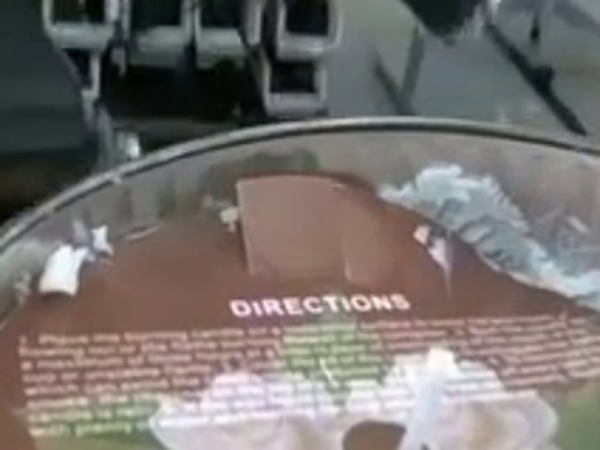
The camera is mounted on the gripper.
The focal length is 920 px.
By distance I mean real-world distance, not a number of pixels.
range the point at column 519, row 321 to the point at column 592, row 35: 136.5 in
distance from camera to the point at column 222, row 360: 3.6 in
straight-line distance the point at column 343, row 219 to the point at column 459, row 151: 0.7 in
